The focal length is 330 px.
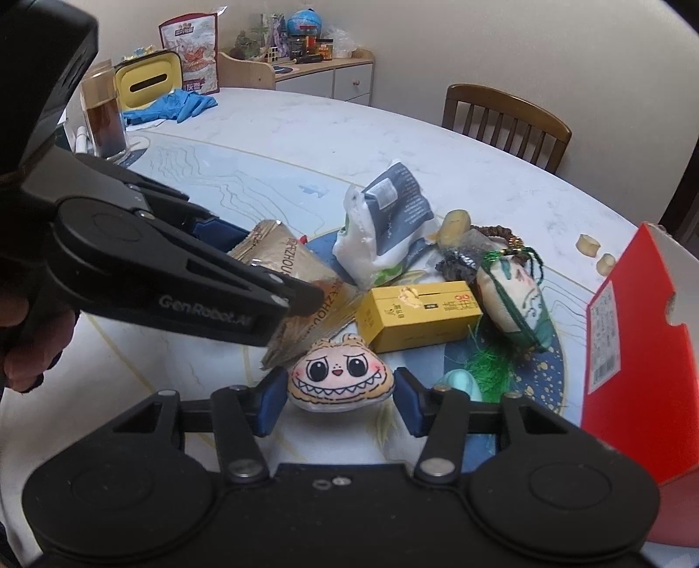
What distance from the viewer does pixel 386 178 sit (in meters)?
0.205

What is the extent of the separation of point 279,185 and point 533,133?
93.8cm

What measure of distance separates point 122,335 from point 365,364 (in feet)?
0.660

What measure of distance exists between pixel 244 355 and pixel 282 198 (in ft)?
0.619

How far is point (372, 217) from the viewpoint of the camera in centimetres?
19.7

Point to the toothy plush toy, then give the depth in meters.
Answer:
(340, 378), 0.124 meters

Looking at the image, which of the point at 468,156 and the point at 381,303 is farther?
the point at 468,156

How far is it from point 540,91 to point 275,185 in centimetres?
98.1

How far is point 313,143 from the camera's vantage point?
423 millimetres

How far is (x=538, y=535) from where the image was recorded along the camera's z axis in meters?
0.036

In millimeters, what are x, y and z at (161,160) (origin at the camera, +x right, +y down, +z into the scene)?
(-286, -218, 390)

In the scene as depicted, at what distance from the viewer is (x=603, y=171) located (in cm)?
74.6

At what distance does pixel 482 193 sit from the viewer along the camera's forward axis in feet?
1.216

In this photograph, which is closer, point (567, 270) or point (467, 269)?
point (467, 269)

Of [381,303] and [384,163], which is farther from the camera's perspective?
[384,163]

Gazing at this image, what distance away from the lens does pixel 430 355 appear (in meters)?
0.200

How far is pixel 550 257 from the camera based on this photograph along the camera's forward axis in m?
0.301

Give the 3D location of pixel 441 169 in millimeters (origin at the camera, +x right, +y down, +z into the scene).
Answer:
(120, -185, 401)
